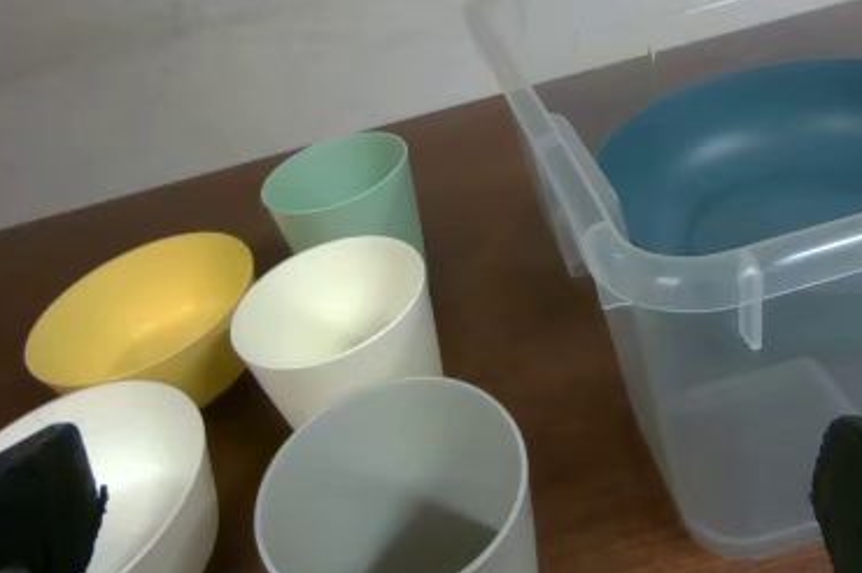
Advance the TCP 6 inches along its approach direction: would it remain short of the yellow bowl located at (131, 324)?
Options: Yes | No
Yes

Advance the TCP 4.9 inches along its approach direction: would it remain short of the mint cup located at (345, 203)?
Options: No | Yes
Yes

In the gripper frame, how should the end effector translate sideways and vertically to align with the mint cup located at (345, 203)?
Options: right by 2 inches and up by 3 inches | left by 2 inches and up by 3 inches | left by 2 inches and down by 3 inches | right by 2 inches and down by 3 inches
left by 2 inches and down by 3 inches

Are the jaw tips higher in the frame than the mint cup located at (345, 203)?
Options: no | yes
no

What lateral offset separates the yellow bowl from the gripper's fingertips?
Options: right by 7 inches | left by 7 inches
left by 7 inches

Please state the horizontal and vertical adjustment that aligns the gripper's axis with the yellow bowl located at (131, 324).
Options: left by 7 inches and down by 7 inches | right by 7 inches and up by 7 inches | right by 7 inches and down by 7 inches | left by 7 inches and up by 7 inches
left by 7 inches and down by 7 inches

